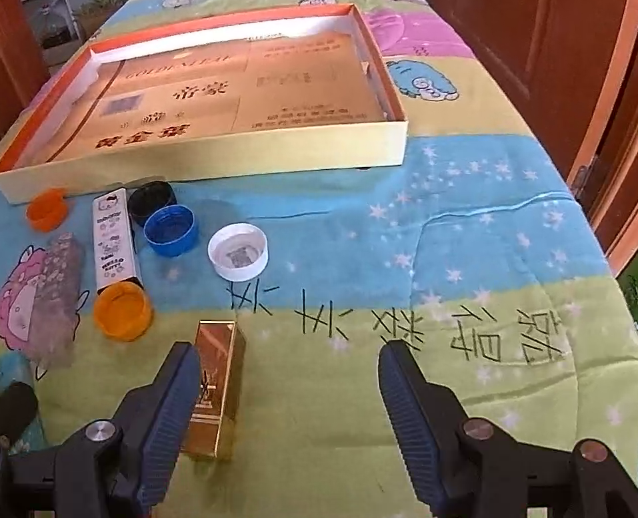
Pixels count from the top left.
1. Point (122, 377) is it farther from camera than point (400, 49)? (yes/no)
No
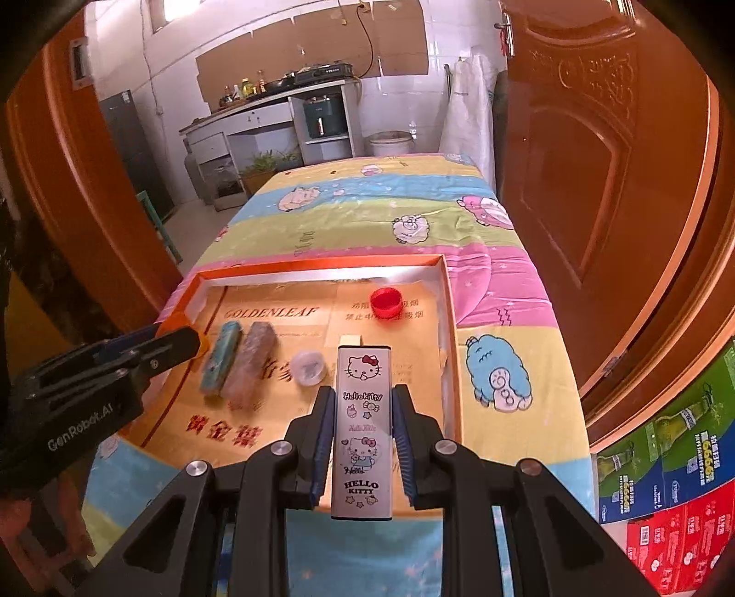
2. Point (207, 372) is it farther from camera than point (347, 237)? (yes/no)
No
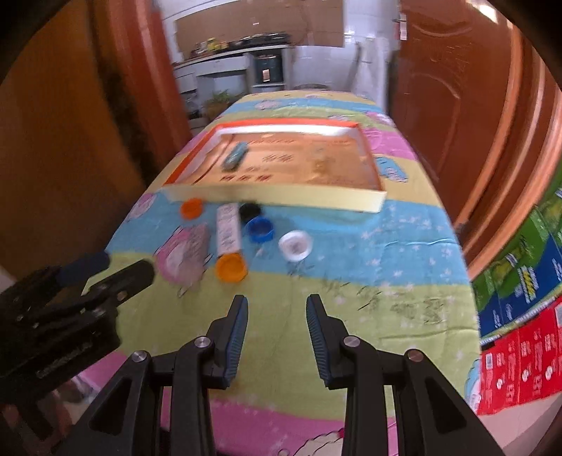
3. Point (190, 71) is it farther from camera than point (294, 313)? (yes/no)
Yes
